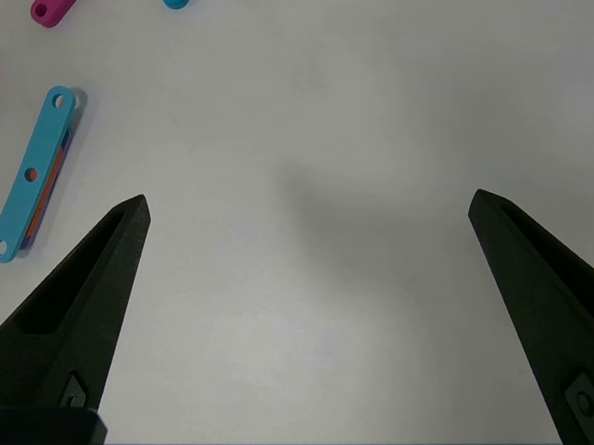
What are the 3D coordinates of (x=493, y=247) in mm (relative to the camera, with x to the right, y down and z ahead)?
(50, 6, 110)

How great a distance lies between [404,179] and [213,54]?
0.14m

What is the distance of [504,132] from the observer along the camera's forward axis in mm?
231

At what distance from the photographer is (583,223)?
222 millimetres

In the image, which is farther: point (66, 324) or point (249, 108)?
point (249, 108)

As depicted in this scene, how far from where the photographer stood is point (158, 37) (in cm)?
26.4

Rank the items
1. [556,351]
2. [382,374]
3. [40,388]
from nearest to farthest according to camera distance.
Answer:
[40,388] < [556,351] < [382,374]

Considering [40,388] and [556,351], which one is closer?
[40,388]

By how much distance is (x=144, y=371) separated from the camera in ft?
0.81

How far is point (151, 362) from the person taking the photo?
0.813 ft

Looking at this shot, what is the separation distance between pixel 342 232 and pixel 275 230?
0.04 metres

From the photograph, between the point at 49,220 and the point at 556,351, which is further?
the point at 49,220

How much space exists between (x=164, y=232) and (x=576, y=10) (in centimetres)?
26.1

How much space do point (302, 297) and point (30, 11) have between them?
25.8 cm

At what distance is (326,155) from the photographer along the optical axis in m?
0.24

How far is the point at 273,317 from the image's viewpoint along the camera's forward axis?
23.9cm

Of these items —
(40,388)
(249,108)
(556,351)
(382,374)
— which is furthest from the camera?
(249,108)

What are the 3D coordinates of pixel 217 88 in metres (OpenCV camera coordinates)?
(-0.049, -0.082, 0.256)

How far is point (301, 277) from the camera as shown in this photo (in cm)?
23.9

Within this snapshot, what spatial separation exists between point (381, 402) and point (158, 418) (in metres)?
0.13

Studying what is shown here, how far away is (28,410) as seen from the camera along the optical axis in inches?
2.29

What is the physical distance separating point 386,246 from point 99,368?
174mm

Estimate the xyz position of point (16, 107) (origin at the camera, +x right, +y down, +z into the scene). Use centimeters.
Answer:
(-19.0, -7.8, 27.4)
